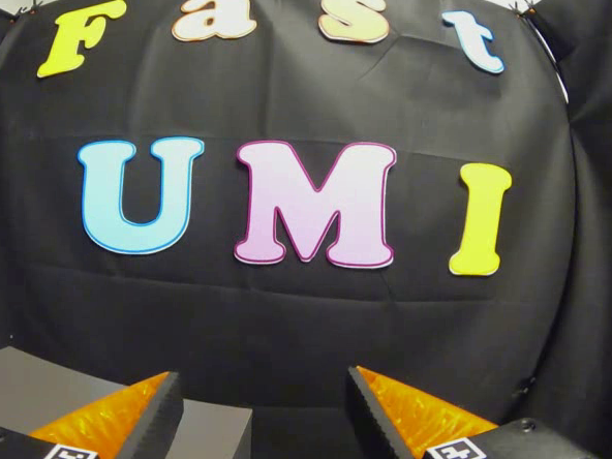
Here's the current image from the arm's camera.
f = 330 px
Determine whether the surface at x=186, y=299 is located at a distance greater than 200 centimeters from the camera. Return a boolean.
false
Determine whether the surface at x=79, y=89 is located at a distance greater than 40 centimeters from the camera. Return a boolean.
true
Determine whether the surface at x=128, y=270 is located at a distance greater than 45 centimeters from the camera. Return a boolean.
true
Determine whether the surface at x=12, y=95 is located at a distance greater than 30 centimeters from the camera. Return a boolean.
true
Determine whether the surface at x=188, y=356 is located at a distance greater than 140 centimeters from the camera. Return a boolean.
false
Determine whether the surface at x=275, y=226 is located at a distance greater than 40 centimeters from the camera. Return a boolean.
true
